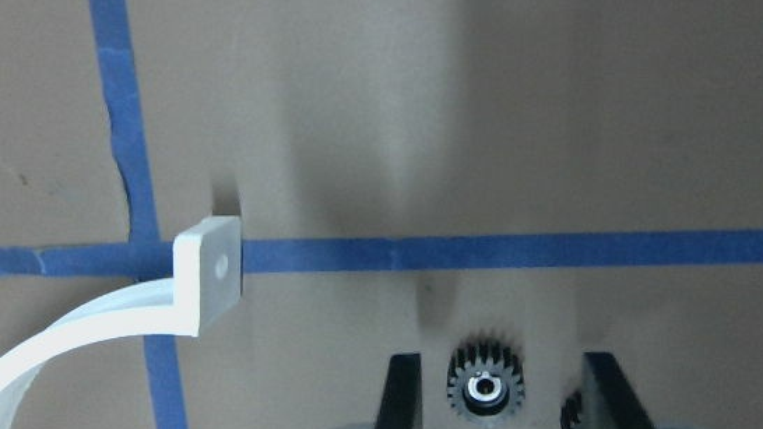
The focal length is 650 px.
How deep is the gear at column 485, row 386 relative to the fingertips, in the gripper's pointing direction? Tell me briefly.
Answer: 2.9 centimetres or so.
